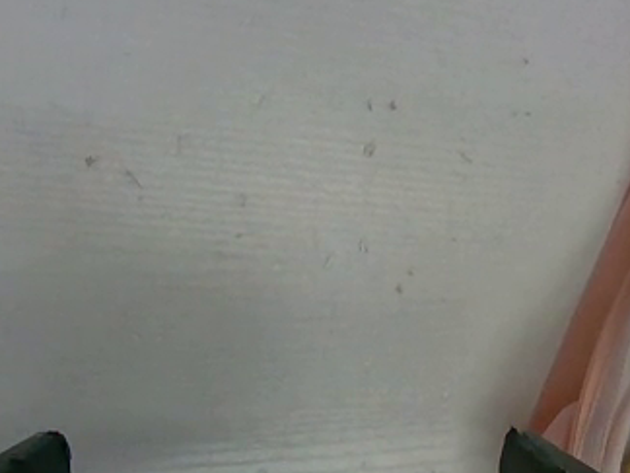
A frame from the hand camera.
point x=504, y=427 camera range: 9.9 inches
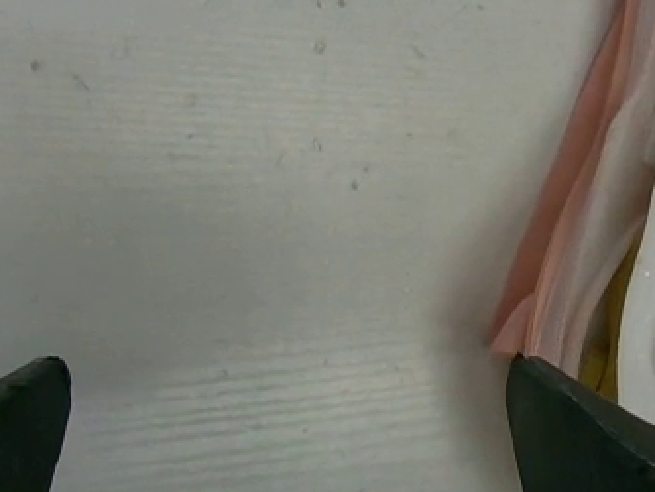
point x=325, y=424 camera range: 9.8 inches
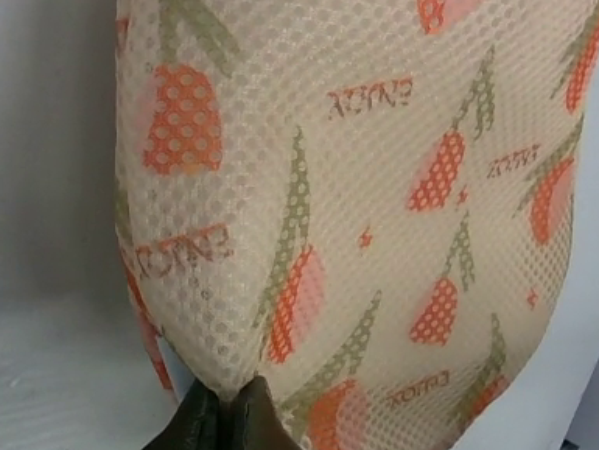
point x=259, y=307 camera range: 5.2 inches
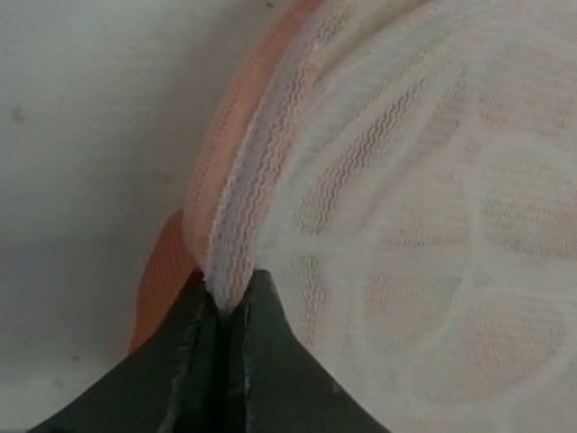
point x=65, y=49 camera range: 5.4 inches
